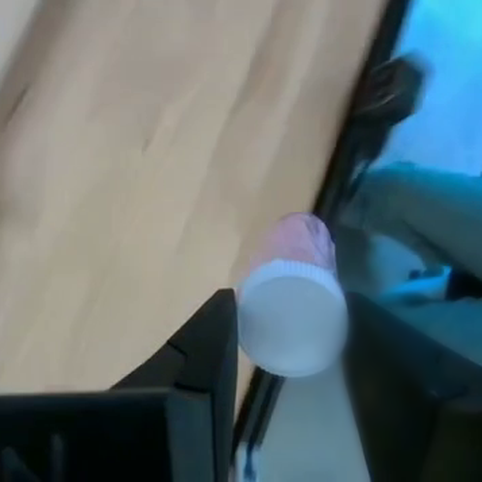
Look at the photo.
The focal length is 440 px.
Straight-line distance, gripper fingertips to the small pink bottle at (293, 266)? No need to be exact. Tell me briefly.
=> 2 cm in a straight line.
